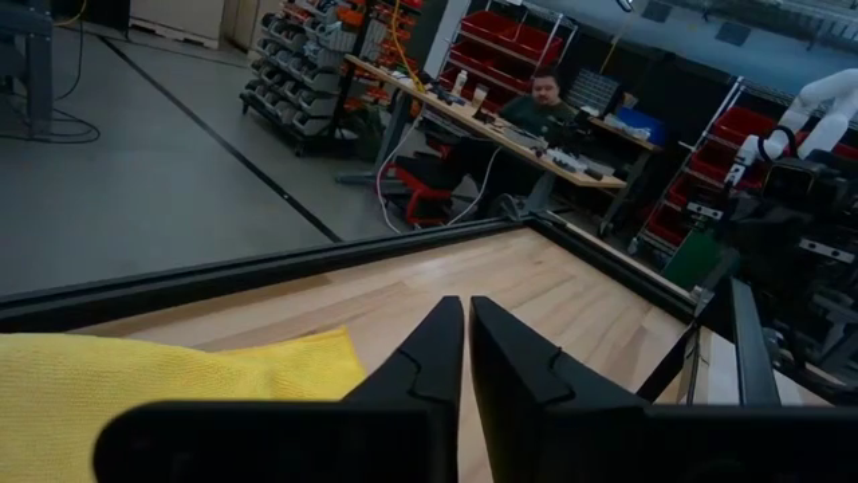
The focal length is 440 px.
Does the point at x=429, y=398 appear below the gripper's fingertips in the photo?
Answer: yes
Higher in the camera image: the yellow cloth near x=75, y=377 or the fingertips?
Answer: the fingertips
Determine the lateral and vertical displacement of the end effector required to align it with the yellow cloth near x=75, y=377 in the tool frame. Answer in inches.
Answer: 7.2 inches left, then 3.0 inches down
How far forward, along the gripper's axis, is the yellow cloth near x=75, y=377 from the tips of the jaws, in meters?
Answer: 0.076 meters
